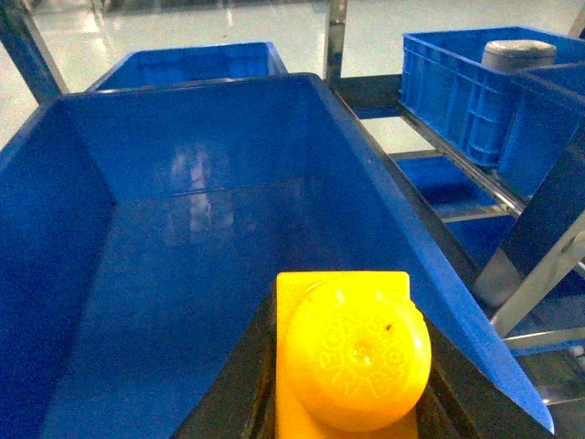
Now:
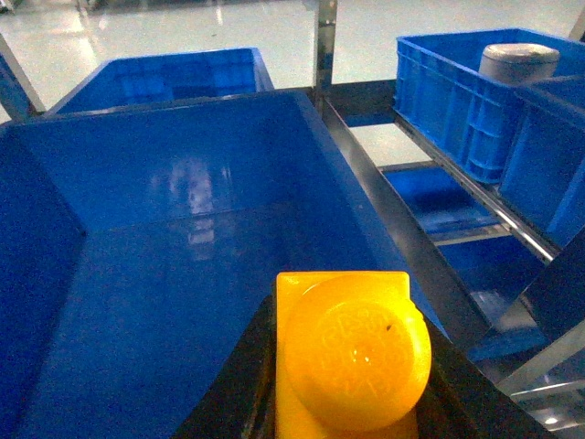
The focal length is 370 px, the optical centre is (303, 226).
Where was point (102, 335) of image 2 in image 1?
[133, 287]
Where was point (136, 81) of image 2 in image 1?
[157, 72]
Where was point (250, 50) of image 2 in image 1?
[265, 44]
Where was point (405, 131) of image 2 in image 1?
[410, 123]
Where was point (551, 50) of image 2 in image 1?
[549, 46]
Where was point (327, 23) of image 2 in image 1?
[337, 22]
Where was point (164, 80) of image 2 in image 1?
[183, 71]
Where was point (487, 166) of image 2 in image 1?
[486, 150]
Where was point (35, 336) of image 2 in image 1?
[75, 284]
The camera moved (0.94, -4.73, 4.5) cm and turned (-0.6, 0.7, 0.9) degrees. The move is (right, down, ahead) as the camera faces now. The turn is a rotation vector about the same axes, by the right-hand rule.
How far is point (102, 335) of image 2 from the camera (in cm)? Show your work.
Same point in image 1: (133, 287)
Lens distortion: small
Without the rotation = (133, 287) rotated by (0.6, -0.7, -0.9) degrees = (129, 286)
Shift in y = 286 - 335 = -49 px
Pixels from centre = 286 - 226 = 60 px
Depth = (focal length · move down - pixels from centre · move ahead) / shift = (370 · (-4.73) - 60 · 4.5) / (-49) = (-1750.1 - 270) / (-49) = -2020.1 / (-49) = 41.2 cm
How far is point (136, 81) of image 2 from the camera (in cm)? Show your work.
Same point in image 1: (157, 72)
Lens distortion: small
Without the rotation = (157, 72) rotated by (0.6, -0.7, -0.9) degrees = (149, 69)
Shift in x = 149 - 136 = 13 px
Pixels from centre = 149 - 303 = -154 px
Depth = (focal length · move right - pixels from centre · move ahead) / shift = (370 · 0.94 - (-154) · 4.5) / 13 = (347.8 - (-693)) / 13 = 1040.8 / 13 = 80.1 cm
